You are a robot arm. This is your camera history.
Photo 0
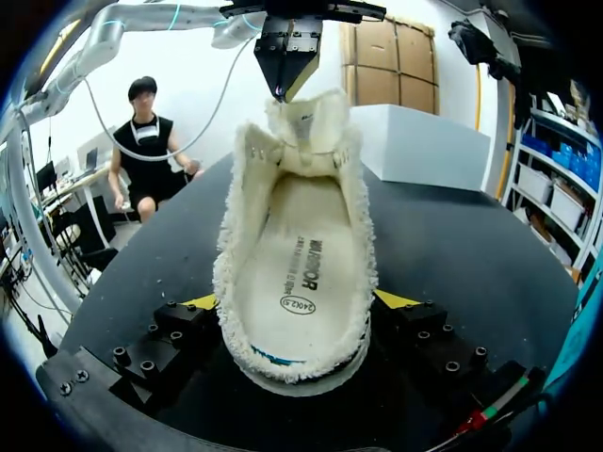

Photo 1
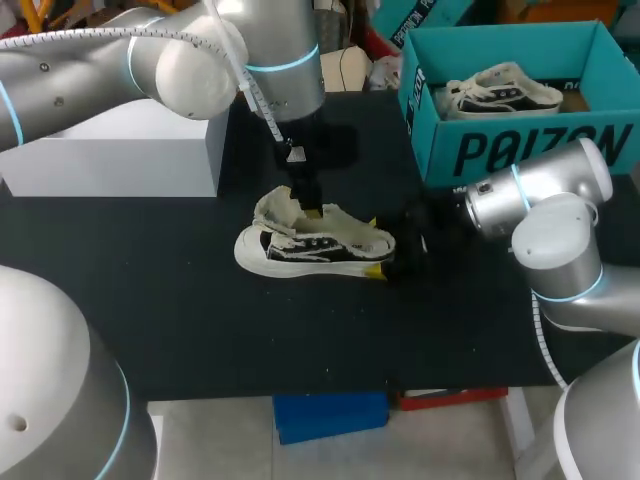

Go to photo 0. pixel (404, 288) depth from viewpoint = 0.131 metres
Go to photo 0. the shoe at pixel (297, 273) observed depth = 0.113 metres
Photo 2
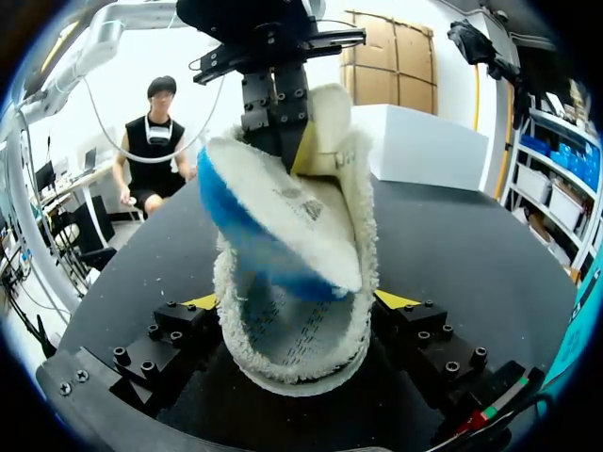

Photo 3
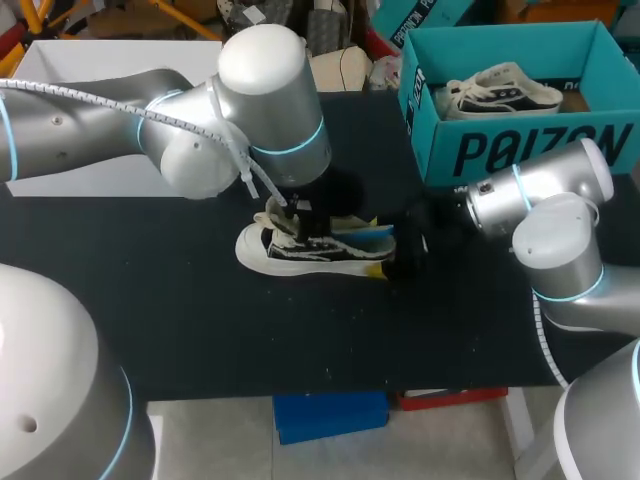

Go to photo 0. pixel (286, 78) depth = 0.107 metres
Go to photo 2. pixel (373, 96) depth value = 1.138 metres
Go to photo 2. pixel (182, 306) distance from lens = 0.070 metres
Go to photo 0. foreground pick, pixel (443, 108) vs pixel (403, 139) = pixel (403, 139)
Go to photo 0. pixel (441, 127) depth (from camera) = 0.278 metres
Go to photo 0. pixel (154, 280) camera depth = 0.132 metres
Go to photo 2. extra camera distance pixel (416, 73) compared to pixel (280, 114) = 0.903 metres
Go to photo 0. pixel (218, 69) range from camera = 1.107 metres
